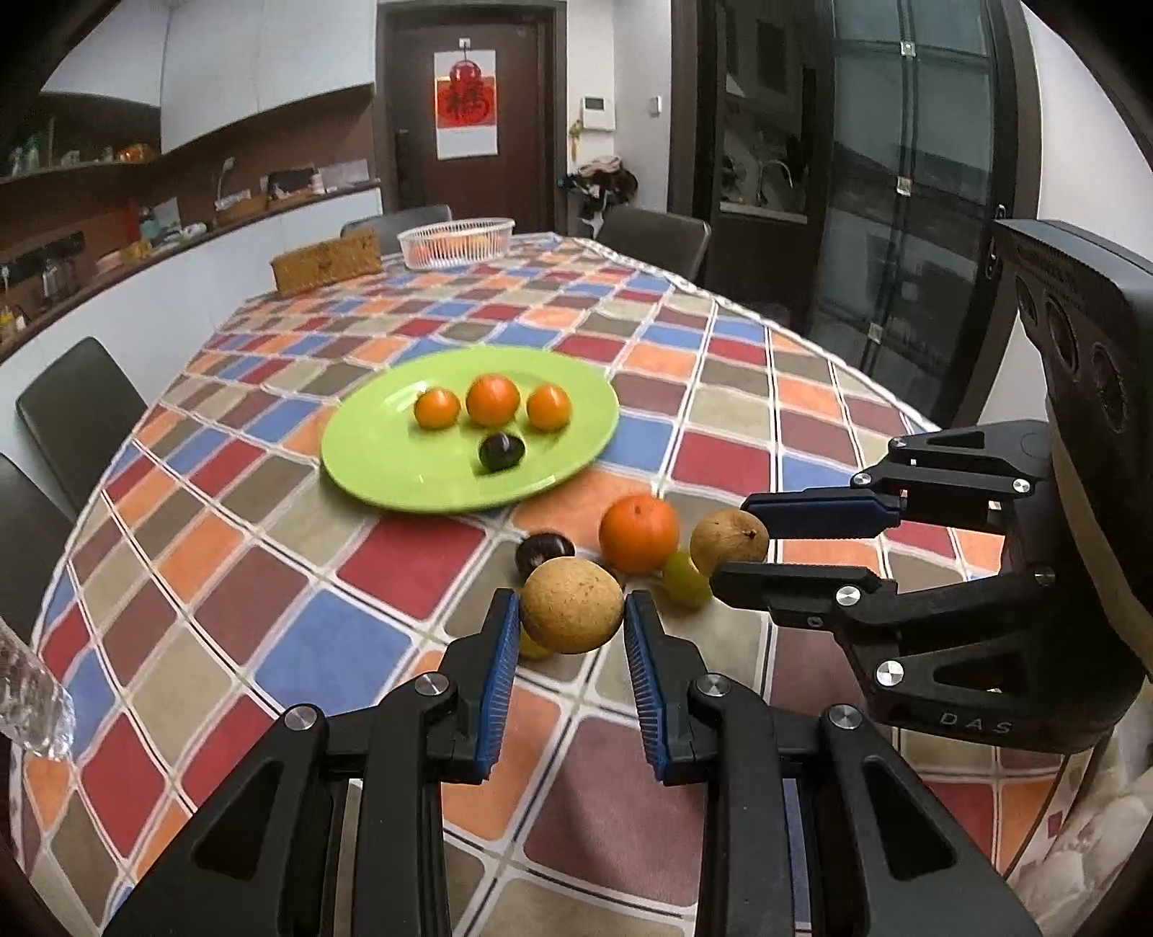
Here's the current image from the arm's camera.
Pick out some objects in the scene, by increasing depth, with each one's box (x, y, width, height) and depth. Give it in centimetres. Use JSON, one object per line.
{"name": "dark purple fruit", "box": [515, 532, 60, 47], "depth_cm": 20.7}
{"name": "dark purple fruit", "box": [478, 432, 47, 41], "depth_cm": 26.2}
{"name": "green plate", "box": [321, 346, 298, 167], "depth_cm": 29.1}
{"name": "dark gray chair", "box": [596, 205, 115, 76], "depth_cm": 70.3}
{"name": "brown wicker basket", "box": [272, 231, 110, 65], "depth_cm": 76.0}
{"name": "white plastic basket", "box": [398, 218, 117, 52], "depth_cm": 78.5}
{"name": "dark gray chair", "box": [341, 205, 112, 50], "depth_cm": 106.6}

